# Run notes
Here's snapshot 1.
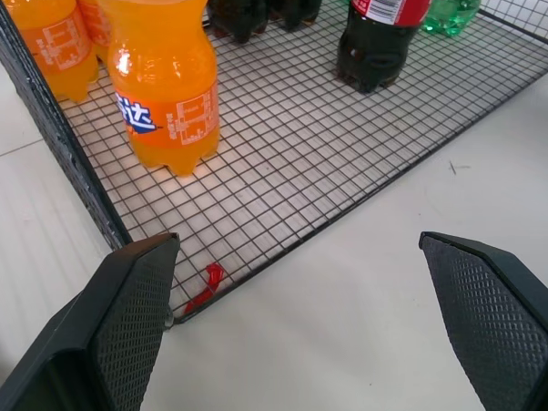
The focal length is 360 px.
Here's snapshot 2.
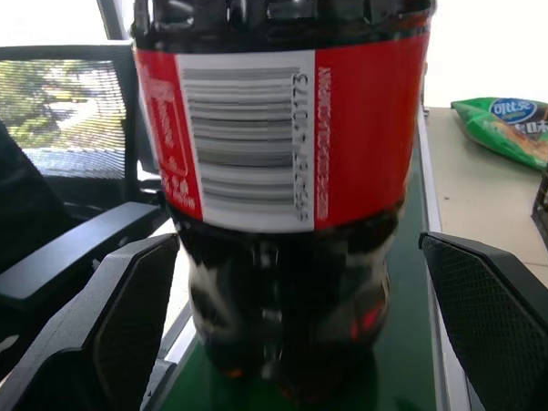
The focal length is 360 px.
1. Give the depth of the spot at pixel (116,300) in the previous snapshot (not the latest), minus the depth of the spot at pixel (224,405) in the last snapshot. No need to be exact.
-40 millimeters
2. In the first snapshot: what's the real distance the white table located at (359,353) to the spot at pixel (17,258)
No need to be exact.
201 millimeters
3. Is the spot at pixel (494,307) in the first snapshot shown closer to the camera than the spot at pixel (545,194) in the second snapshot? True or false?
true
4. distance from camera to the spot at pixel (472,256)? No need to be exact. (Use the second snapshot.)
77 millimeters
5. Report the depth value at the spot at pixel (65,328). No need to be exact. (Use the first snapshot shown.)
61 millimeters
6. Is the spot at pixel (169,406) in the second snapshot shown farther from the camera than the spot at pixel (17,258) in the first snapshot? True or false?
false
